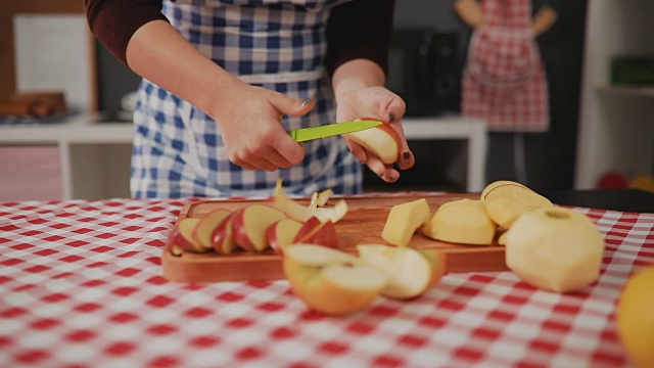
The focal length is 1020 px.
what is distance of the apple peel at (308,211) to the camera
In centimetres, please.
98.2 cm or so.
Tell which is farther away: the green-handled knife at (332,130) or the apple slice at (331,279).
The green-handled knife is more distant.
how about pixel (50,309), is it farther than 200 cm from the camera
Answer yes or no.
No.
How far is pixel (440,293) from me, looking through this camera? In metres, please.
I'd say 0.807 m.
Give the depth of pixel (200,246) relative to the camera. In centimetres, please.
Looks like 86.0 cm.
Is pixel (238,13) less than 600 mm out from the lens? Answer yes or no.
No.
